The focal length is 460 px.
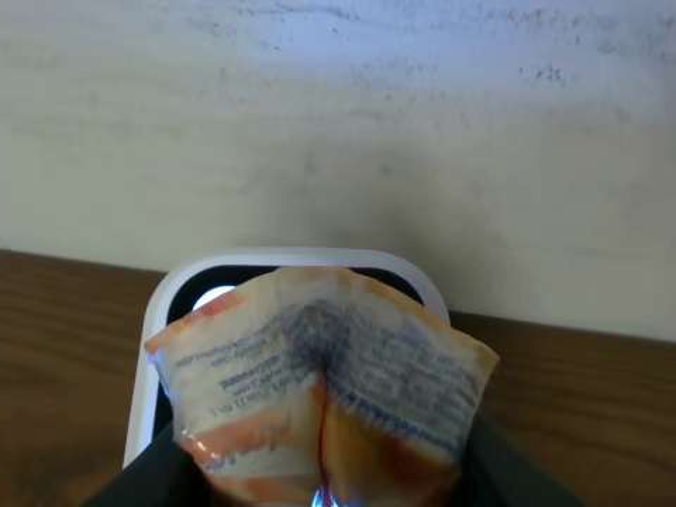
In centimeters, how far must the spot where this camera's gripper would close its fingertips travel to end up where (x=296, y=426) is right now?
3.0

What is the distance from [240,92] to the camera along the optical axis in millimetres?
146

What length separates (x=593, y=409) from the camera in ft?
0.67

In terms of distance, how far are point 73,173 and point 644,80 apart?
200 millimetres

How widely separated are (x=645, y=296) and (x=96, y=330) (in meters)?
0.24

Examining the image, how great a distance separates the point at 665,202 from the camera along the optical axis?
0.515 ft

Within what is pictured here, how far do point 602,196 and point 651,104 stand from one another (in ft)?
0.11

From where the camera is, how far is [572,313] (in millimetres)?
205

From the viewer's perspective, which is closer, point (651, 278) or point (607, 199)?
point (607, 199)

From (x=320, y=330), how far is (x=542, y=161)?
114mm

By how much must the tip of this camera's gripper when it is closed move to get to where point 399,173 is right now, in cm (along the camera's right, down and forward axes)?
(2.5, -6.2, 6.7)

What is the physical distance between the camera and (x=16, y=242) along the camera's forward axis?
0.721 ft

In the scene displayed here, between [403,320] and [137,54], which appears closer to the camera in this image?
[403,320]

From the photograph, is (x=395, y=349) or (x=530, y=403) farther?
(x=530, y=403)

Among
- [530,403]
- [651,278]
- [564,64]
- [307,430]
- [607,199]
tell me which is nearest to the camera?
[307,430]

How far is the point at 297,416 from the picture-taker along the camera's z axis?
0.07 meters

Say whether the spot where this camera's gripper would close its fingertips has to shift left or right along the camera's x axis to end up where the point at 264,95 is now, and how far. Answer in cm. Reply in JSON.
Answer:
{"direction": "left", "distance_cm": 2.0}

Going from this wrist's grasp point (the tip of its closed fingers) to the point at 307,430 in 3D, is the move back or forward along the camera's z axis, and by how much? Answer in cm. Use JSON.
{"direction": "back", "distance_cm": 2.9}

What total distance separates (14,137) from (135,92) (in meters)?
0.06

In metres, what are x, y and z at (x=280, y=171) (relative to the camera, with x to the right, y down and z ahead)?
(-0.021, -0.030, 0.167)

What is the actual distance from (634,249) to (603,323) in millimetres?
47

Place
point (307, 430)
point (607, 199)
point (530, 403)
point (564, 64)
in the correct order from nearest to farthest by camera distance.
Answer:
point (307, 430), point (564, 64), point (607, 199), point (530, 403)

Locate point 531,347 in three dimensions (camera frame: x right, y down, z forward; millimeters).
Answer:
(92, 45, 221)

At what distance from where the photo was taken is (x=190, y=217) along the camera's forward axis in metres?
0.19

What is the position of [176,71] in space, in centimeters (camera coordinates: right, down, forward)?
(-5.1, -5.8, 14.3)

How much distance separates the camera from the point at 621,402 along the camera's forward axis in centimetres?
20.8

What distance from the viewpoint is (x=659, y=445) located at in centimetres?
19.6
